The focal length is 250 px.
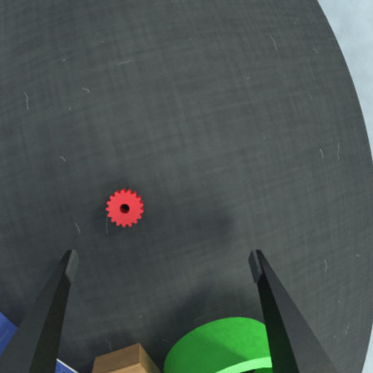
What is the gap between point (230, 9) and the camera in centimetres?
14.9

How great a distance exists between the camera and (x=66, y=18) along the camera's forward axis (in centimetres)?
12.9

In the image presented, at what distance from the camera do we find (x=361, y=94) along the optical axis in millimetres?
401

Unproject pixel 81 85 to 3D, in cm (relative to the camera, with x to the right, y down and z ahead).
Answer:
(-6.3, -6.3, 13.5)

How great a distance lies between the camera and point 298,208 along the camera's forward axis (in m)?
0.165

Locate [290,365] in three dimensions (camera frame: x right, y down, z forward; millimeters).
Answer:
(44, 71, 77)

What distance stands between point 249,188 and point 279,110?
0.191 ft

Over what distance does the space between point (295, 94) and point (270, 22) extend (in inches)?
2.37

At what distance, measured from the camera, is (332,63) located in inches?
6.58

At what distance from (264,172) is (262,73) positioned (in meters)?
0.069

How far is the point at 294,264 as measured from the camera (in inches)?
6.61

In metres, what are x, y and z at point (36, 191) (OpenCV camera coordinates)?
(-0.091, 0.003, 0.133)

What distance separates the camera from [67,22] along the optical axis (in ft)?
0.426

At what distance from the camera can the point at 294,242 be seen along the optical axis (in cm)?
16.7

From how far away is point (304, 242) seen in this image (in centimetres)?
16.8

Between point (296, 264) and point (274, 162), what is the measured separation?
3.06 inches
